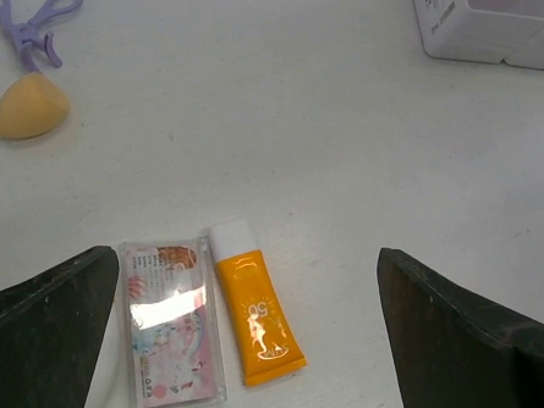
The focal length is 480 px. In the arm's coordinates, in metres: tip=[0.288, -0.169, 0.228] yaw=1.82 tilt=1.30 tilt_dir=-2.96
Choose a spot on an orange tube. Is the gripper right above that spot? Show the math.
Orange tube: pixel (258, 315)
Where the gripper would land: (182, 342)
Offset right in the image ≈ 0.052 m
Offset up in the image ≈ 0.020 m
Image right, in the arm's axes = (cos(yaw), sin(yaw)) = (cos(1.82), sin(1.82)) = (-0.247, 0.969)
Image up, in the arm's axes = (-sin(yaw), cos(yaw)) = (-0.969, -0.247)
Move = offset right · image right + offset up · image up = 0.052 · (-0.247, 0.969) + 0.020 · (-0.969, -0.247) = (-0.032, 0.045) m
New position = tip + move = (0.288, -0.169) + (-0.032, 0.045) = (0.256, -0.124) m
Length of the move = √((-0.032)² + 0.045²) = 0.055 m
Lined up (within 0.02 m)? 0.055 ≥ 0.02, so no
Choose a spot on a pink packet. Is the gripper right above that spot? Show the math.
Pink packet: pixel (170, 325)
Where the gripper would land: (182, 342)
Offset right in the image ≈ -0.009 m
Offset up in the image ≈ 0.010 m
Image right, in the arm's axes = (cos(yaw), sin(yaw)) = (cos(1.82), sin(1.82)) = (-0.247, 0.969)
Image up, in the arm's axes = (-sin(yaw), cos(yaw)) = (-0.969, -0.247)
Move = offset right · image right + offset up · image up = -0.009 · (-0.247, 0.969) + 0.010 · (-0.969, -0.247) = (-0.007, -0.011) m
New position = tip + move = (0.288, -0.169) + (-0.007, -0.011) = (0.281, -0.180) m
Length of the move = √((-0.007)² + (-0.011)²) = 0.013 m
Lined up (within 0.02 m)? 0.013 < 0.02, so yes
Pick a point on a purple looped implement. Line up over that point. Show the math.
Purple looped implement: pixel (25, 32)
Where the gripper would land: (182, 342)
Offset right in the image ≈ -0.143 m
Offset up in the image ≈ 0.232 m
Image right, in the arm's axes = (cos(yaw), sin(yaw)) = (cos(1.82), sin(1.82)) = (-0.247, 0.969)
Image up, in the arm's axes = (-sin(yaw), cos(yaw)) = (-0.969, -0.247)
Move = offset right · image right + offset up · image up = -0.143 · (-0.247, 0.969) + 0.232 · (-0.969, -0.247) = (-0.189, -0.196) m
New position = tip + move = (0.288, -0.169) + (-0.189, -0.196) = (0.099, -0.365) m
Length of the move = √((-0.189)² + (-0.196)²) = 0.272 m
Already lined up (within 0.02 m)? 0.272 ≥ 0.02, so no
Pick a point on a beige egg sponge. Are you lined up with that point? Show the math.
Beige egg sponge: pixel (31, 105)
Where the gripper would land: (182, 342)
Offset right in the image ≈ -0.121 m
Offset up in the image ≈ 0.154 m
Image right, in the arm's axes = (cos(yaw), sin(yaw)) = (cos(1.82), sin(1.82)) = (-0.247, 0.969)
Image up, in the arm's axes = (-sin(yaw), cos(yaw)) = (-0.969, -0.247)
Move = offset right · image right + offset up · image up = -0.121 · (-0.247, 0.969) + 0.154 · (-0.969, -0.247) = (-0.119, -0.155) m
New position = tip + move = (0.288, -0.169) + (-0.119, -0.155) = (0.169, -0.324) m
Length of the move = √((-0.119)² + (-0.155)²) = 0.195 m
Lined up (within 0.02 m)? 0.195 ≥ 0.02, so no
